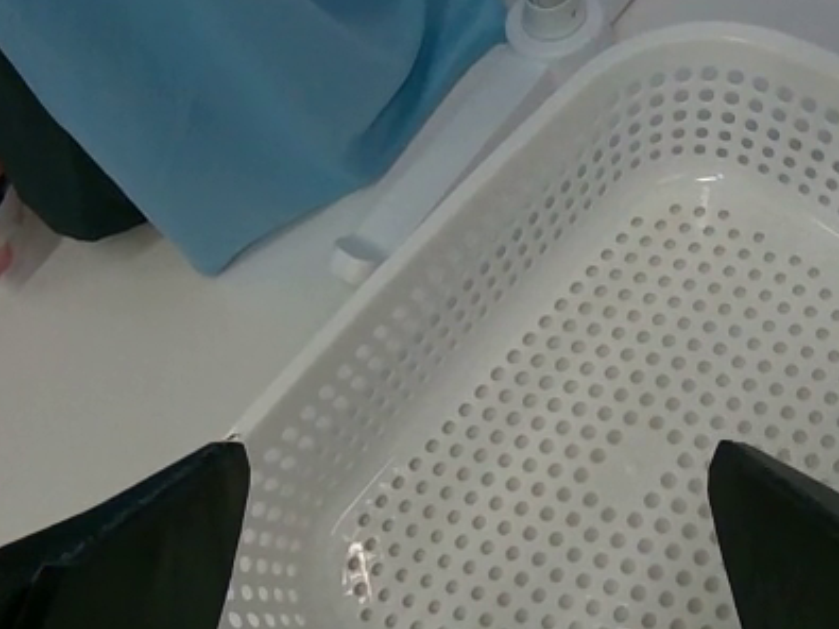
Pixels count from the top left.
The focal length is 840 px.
The TCP must translate sideways to align with the blue cloth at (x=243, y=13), by 3.7 inches left.
The TCP must translate sideways to align with the white perforated basket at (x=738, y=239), by 5.1 inches right.
Along the tool axis, the blue cloth sits beyond the tool tip by 9.5 inches.
Along where the gripper points, the separation between its tips and the white perforated basket is 9.1 inches.
